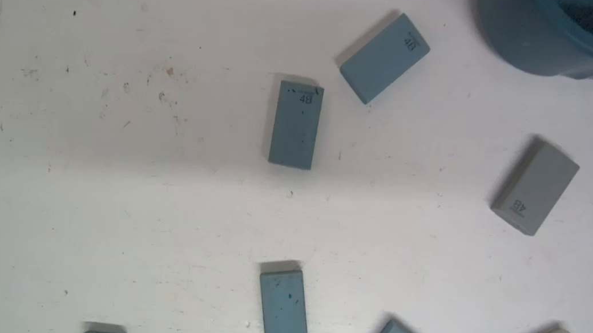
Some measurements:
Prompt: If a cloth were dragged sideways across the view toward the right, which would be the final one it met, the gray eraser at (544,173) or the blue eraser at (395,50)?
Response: the gray eraser

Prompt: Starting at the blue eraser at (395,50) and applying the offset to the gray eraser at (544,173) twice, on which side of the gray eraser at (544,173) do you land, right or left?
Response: right

